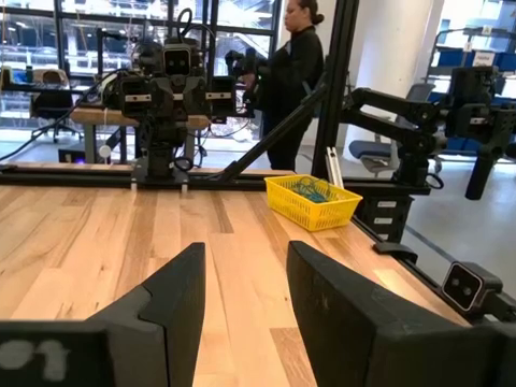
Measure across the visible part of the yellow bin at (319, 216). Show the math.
True span ≈ 16.3 cm
Opposite edges: (267, 184), (350, 220)
Apparent span = √((350 - 267)² + (220 - 184)²) = 90 px
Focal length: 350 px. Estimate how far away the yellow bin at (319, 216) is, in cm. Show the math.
Distance from the camera = focal length × true span / apparent span = 350 × 16.3 / 90 = 63.4 cm
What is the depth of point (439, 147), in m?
0.77
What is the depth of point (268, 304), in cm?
39.9
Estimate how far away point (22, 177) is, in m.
0.73
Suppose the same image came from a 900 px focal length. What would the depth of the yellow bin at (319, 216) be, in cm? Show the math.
Distance from the camera = focal length × true span / apparent span = 900 × 16.3 / 90 = 163.0 cm
